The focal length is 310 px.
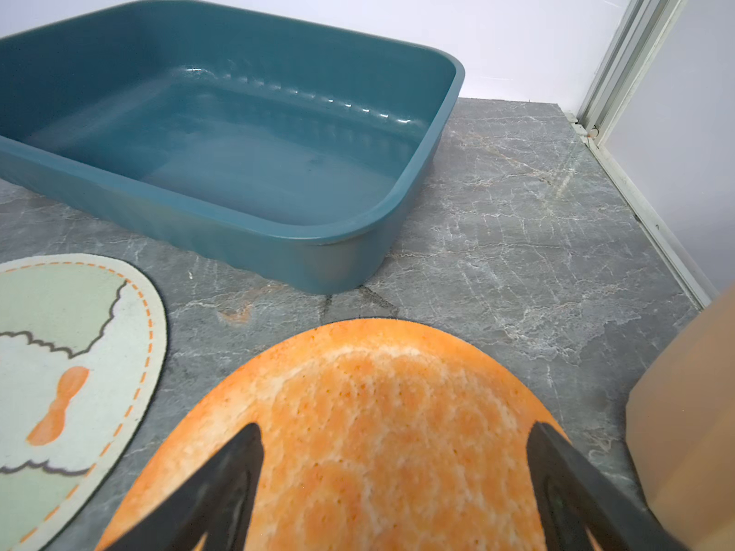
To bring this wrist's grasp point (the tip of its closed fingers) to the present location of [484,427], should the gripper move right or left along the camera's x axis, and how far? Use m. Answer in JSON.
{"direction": "right", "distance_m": 0.051}

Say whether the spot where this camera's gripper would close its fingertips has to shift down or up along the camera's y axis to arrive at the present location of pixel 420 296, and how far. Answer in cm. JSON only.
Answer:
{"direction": "up", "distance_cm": 3.6}

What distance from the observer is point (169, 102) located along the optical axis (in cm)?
34.4

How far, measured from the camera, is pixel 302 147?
0.989 ft

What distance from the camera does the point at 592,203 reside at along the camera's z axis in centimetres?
25.9

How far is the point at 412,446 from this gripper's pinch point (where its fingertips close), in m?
0.061

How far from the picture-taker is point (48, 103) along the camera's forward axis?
0.283 m

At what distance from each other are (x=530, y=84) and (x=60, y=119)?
1.610 feet

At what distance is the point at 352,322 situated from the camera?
0.609ft

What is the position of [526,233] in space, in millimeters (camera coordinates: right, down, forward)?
(128, -32, 238)

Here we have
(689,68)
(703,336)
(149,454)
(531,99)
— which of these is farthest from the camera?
(531,99)

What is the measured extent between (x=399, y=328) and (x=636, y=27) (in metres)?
0.405

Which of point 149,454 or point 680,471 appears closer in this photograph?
point 680,471

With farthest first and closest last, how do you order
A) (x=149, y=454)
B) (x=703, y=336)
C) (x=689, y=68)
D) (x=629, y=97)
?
(x=629, y=97) → (x=689, y=68) → (x=149, y=454) → (x=703, y=336)

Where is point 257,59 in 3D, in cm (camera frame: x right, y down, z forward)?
(-11.7, -21.6, 33.8)

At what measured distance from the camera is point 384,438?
5.95 inches

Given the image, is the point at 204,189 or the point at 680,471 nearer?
the point at 680,471

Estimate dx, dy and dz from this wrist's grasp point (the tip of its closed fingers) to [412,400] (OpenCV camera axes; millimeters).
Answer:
(16, 12, 65)

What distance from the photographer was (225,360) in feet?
0.601

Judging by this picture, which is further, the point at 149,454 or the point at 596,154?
the point at 596,154

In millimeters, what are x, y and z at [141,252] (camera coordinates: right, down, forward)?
(-158, -15, 231)

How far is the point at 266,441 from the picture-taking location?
0.153m

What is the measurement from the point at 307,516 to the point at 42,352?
0.174m

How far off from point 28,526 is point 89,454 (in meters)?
0.027

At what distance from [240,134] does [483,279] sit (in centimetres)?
26.5

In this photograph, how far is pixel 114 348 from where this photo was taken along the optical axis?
18.9cm

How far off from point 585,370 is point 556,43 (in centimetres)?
35.9
